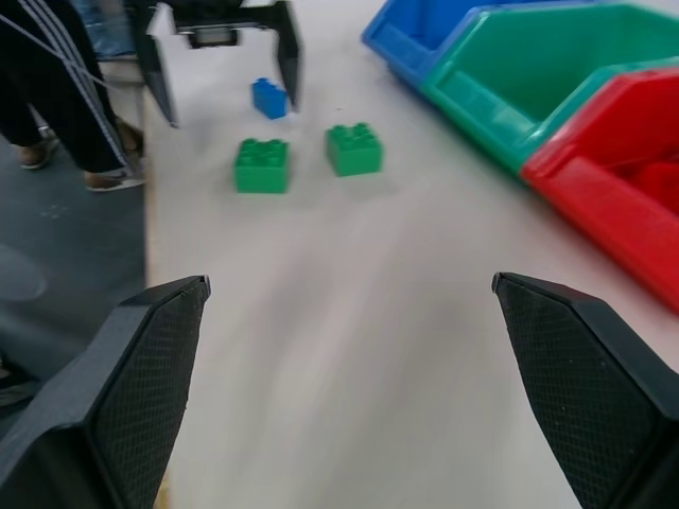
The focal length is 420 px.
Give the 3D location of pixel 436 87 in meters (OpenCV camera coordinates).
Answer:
(0.073, -0.117, 0.296)

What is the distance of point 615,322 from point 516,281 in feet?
0.082

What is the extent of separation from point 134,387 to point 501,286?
0.080m

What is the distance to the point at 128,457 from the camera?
6.1 cm

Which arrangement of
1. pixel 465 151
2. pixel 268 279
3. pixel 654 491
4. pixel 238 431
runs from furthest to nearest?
pixel 465 151, pixel 268 279, pixel 238 431, pixel 654 491

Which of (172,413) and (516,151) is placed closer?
(172,413)

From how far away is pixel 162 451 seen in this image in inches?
2.86

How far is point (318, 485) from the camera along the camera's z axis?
13.8 centimetres

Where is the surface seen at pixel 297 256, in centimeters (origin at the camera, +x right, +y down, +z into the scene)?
(-1.9, 0.2, 21.8)

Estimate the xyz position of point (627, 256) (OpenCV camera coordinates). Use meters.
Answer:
(0.137, 0.002, 0.193)

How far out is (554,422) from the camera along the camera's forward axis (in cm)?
7.7

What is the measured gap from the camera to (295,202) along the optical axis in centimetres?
25.2

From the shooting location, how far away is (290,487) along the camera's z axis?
137 millimetres

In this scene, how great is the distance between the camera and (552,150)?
22.4cm

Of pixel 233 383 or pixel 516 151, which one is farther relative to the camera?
pixel 516 151

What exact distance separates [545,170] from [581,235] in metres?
0.041

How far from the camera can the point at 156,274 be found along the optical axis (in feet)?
0.672

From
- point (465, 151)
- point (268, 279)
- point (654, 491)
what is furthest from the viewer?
point (465, 151)

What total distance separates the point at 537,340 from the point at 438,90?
0.252 meters

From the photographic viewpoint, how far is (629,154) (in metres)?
0.236

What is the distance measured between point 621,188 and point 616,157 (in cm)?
4.6

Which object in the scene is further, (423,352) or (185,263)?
(185,263)

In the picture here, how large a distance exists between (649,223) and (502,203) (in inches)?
3.01
